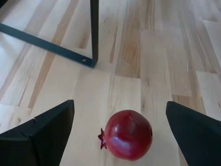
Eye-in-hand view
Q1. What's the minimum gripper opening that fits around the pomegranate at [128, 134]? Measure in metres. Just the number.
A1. 0.046

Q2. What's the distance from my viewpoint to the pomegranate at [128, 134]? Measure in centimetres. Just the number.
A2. 13.4

